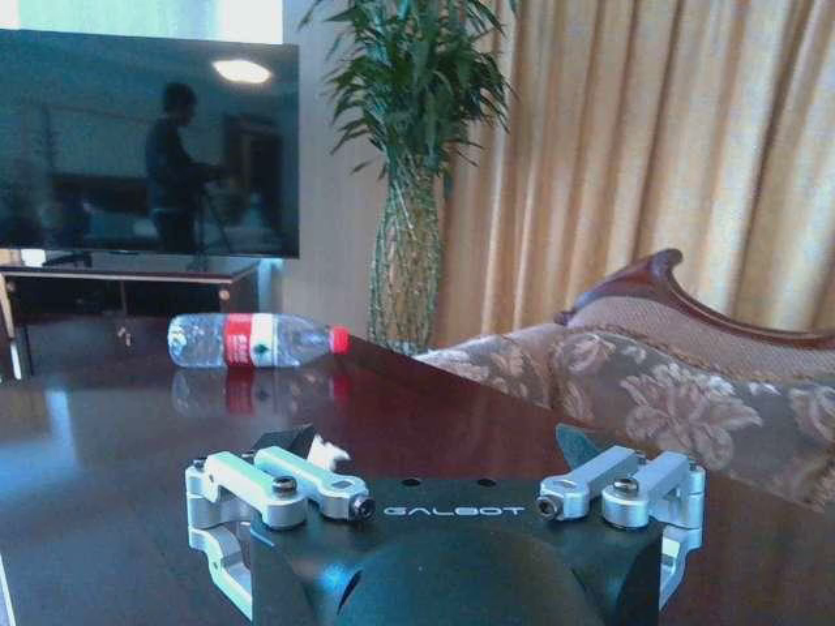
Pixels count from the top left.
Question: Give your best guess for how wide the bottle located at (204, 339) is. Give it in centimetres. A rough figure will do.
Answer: 6 cm

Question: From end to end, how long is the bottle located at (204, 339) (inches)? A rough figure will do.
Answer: 8 in

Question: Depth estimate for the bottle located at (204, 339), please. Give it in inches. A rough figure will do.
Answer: 23 in

